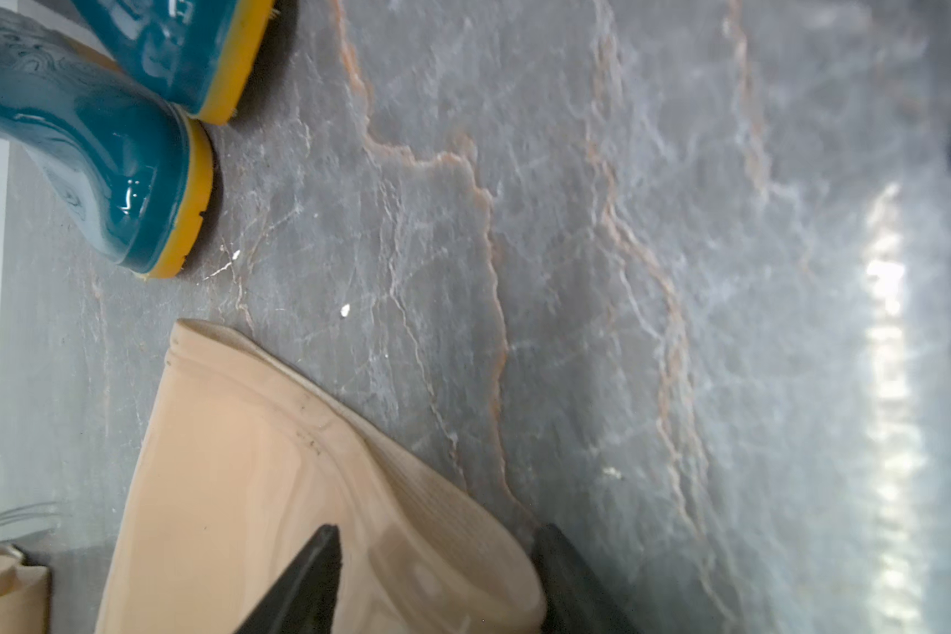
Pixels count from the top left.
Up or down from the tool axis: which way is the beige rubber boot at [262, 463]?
down
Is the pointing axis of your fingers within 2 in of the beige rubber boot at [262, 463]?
no
